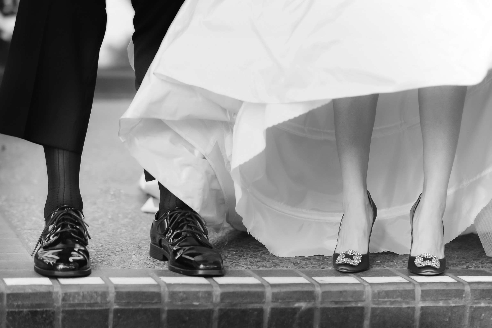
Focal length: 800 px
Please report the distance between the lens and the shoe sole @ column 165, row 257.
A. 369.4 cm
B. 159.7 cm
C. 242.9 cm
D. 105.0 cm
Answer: B
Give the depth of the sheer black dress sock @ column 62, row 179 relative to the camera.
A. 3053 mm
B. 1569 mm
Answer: B
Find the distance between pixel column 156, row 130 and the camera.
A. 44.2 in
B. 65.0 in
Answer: B
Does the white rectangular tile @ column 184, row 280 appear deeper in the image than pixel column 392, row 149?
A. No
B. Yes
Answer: A
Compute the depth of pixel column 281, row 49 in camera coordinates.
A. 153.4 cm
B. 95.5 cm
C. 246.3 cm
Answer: A
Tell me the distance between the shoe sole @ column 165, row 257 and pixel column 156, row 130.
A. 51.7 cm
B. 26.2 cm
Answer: B
